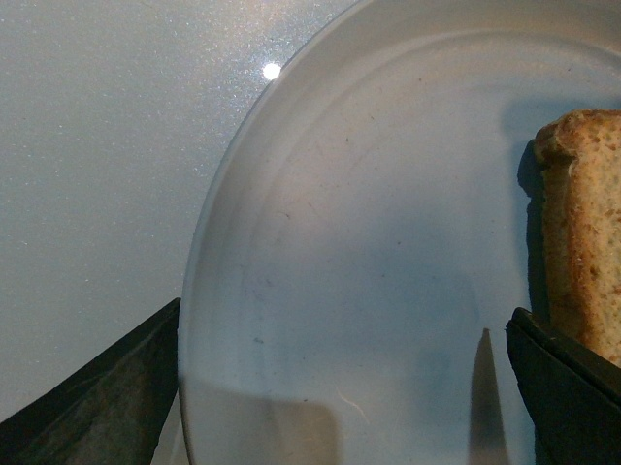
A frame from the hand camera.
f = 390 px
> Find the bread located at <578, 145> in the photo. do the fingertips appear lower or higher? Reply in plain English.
In the photo, the fingertips appear lower than the bread located at <578, 145>.
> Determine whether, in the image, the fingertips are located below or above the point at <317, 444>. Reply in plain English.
The fingertips appear above the point at <317, 444> in the image.
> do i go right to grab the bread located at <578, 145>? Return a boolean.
True
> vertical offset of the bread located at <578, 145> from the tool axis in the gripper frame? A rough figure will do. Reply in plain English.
About 4cm up.
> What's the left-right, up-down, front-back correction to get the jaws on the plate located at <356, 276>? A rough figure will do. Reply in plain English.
0cm to the right, 1cm up and 1cm forward, gripper frame.
